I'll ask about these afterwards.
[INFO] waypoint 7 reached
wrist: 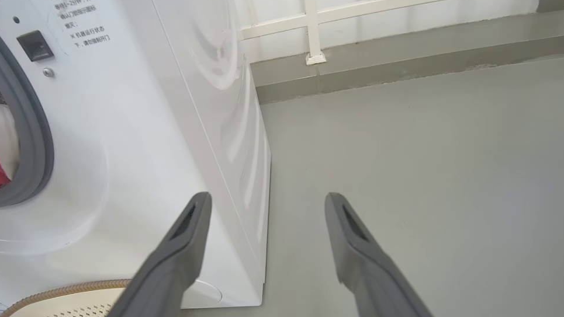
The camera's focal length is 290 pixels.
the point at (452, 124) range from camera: 737 mm
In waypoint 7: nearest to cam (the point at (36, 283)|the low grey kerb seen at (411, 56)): the point at (36, 283)
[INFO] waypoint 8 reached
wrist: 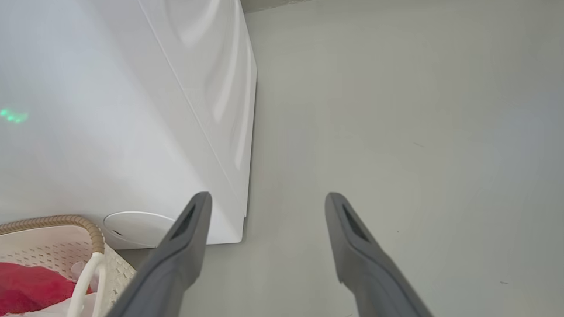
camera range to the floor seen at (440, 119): 476 mm
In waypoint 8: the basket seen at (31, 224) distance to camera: 314 mm
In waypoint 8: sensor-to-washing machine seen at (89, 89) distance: 175 mm
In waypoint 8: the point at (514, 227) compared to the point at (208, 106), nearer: the point at (208, 106)
